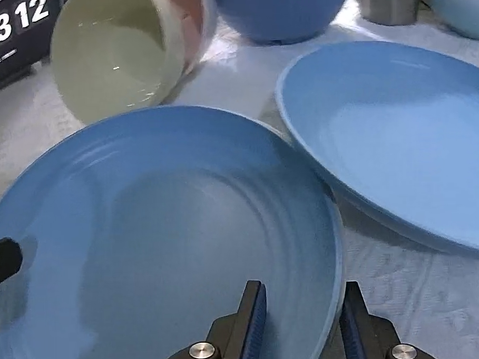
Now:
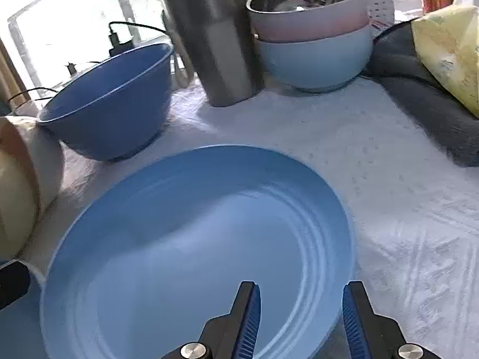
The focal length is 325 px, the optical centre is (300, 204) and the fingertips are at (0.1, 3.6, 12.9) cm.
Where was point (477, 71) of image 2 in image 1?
out of view
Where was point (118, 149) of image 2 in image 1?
[282, 32]
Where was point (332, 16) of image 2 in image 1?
out of view
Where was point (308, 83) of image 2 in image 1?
[469, 27]
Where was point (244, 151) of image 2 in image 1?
[451, 61]
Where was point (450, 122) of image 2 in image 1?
out of view
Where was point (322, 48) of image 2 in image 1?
out of view
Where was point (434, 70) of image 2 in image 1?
out of view
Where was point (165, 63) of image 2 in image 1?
out of view
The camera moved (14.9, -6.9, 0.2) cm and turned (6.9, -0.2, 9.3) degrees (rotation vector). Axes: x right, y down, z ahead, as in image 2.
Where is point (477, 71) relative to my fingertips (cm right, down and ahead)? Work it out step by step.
In image 1: out of view, so can't triangulate
Depth ≈ 19.2 cm
Right of the camera ≈ 12.6 cm
Down from the camera ≈ -9.5 cm
From the fingertips = (right, down, depth) - fingertips = (12.6, -9.5, 19.2) - (0.1, 3.6, 12.9) = (12.5, -13.1, 6.3) cm
Is that point where the fingertips would close? no
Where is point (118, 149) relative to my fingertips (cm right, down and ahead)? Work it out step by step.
In image 1: (282, 32)
Lens distortion: too large to triangulate
Depth ≈ 28.0 cm
Right of the camera ≈ -17.9 cm
Down from the camera ≈ -5.4 cm
From the fingertips = (right, down, depth) - fingertips = (-17.9, -5.4, 28.0) - (0.1, 3.6, 12.9) = (-18.0, -9.0, 15.1) cm
Is that point where the fingertips would close? no
